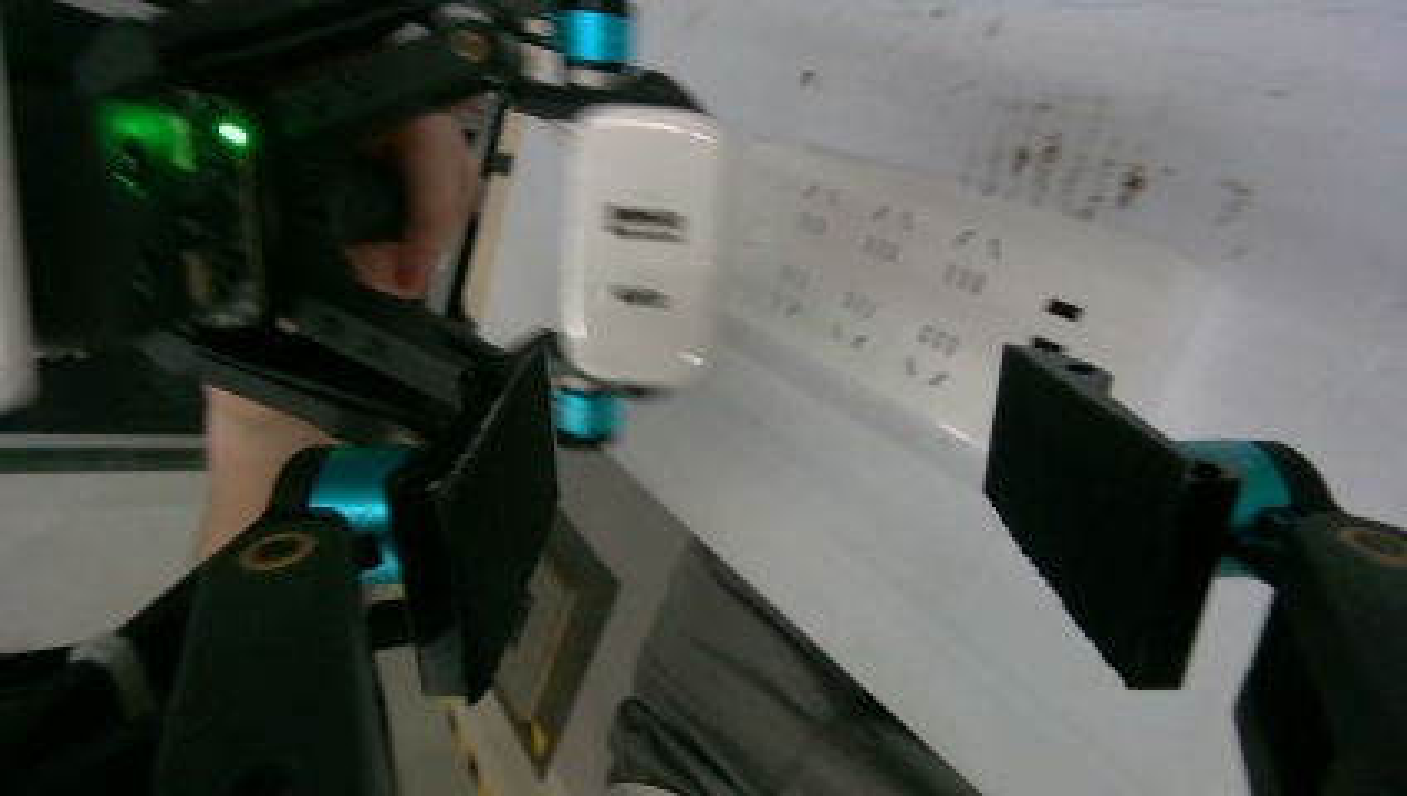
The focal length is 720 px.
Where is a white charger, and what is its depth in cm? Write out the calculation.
Pixel: (652, 154)
Edges: (637, 387), (652, 108)
Apparent size = √((652 − 637)² + (387 − 108)²) = 279 px
Real size ≈ 5.1 cm
Depth = focal length × real size ÷ apparent size = 720 × 5.1 ÷ 279 = 13.2 cm
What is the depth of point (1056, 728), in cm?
26.8
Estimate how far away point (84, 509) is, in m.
1.940
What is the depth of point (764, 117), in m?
0.399
